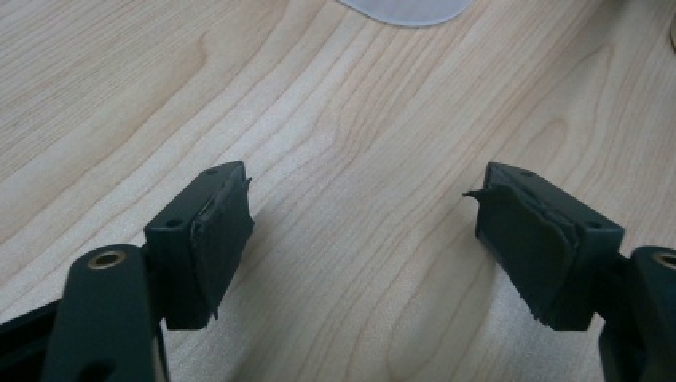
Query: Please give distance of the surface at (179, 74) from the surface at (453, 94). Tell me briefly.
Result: roughly 10.3 cm
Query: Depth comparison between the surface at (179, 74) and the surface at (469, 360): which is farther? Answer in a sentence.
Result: The surface at (179, 74) is the more distant one.
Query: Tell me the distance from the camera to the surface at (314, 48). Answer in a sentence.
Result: The depth is 13.7 cm.
